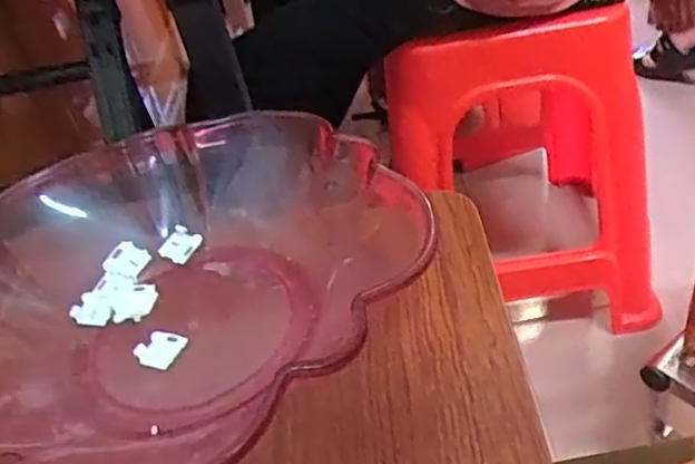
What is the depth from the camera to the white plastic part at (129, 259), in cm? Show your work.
Edges: (132, 241), (107, 273)
Physical size across the view ≈ 2.4 cm
Apparent size = √((132 − 107)² + (273 − 241)²) = 41 px
Focal length ≈ 680 px
Distance from the camera = focal length × physical size ÷ apparent size = 680 × 2.4 ÷ 41 = 39.8 cm
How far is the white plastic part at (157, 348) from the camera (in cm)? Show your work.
Edges: (171, 332), (144, 366)
Physical size across the view ≈ 2.2 cm
Apparent size = √((171 − 144)² + (366 − 332)²) = 43 px
Distance from the camera = focal length × physical size ÷ apparent size = 680 × 2.2 ÷ 43 = 34.8 cm
